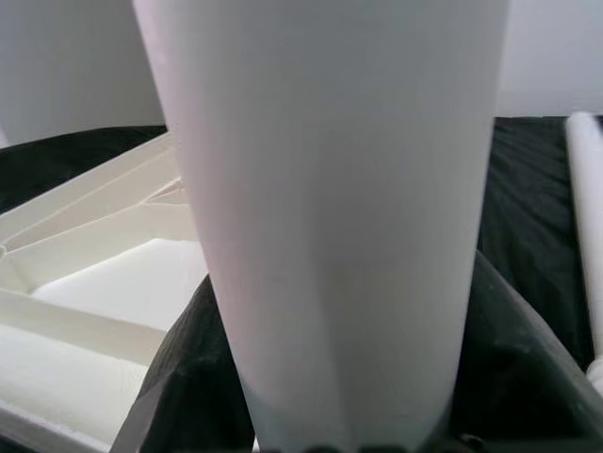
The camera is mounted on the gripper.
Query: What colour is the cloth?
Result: The cloth is black.
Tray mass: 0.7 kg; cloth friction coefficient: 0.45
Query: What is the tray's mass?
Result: The tray's mass is 0.7 kg.
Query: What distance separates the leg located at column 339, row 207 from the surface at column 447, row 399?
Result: Roughly 0.036m.
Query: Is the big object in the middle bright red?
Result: No, it's white or pale grey.
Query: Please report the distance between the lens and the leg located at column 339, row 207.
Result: Roughly 0.051m.
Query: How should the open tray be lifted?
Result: Grip a side wall and keep it level.
